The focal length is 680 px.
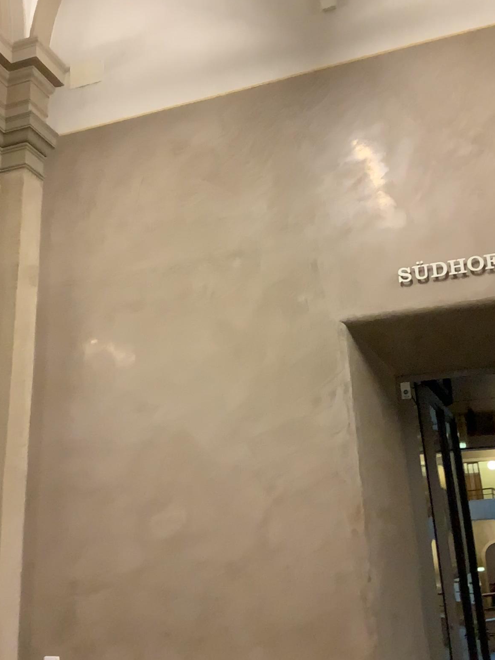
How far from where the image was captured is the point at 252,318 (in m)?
3.53

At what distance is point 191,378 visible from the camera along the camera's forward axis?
3.56 meters

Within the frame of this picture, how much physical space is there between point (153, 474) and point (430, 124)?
230cm

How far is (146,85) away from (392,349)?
2212 millimetres

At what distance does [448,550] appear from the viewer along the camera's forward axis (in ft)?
13.3

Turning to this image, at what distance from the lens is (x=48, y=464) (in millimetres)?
3680

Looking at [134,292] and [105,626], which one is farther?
[134,292]

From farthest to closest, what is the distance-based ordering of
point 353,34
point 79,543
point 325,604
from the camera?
1. point 353,34
2. point 79,543
3. point 325,604

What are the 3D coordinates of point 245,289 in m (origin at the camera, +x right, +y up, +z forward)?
(-0.01, 0.22, 3.58)

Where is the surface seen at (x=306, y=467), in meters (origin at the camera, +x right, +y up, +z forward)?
(0.28, -0.65, 3.24)

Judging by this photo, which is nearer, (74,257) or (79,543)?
(79,543)

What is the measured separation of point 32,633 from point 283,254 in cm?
229

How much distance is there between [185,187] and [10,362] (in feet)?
4.58

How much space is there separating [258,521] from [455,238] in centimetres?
166

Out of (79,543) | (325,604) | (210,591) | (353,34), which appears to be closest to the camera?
(325,604)

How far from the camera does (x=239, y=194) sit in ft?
12.3

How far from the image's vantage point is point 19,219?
3995 mm

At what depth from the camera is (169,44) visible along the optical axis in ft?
13.7

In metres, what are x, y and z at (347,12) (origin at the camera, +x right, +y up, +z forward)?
(0.57, 1.81, 3.81)

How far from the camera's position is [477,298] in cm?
316

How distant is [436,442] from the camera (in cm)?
397

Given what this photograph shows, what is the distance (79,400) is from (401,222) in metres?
1.96

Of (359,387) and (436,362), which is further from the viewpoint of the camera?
(436,362)
